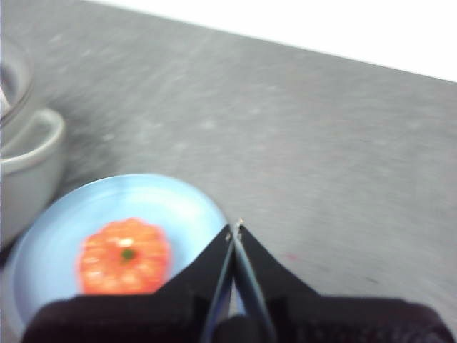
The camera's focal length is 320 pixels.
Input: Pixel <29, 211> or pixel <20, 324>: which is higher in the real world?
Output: Pixel <29, 211>.
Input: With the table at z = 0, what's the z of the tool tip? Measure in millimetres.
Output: 199 mm.
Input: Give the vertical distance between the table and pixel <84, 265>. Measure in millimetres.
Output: 56 mm.
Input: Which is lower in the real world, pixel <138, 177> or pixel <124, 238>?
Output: Pixel <138, 177>.
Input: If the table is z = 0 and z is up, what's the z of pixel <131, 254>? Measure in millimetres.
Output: 59 mm.
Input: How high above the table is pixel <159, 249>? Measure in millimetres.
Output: 57 mm.
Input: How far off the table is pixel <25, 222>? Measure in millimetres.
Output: 35 mm.
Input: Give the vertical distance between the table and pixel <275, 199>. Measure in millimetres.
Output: 0 mm.
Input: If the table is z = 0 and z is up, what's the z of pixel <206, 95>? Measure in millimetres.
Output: 0 mm.
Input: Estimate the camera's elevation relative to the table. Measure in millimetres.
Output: 313 mm.
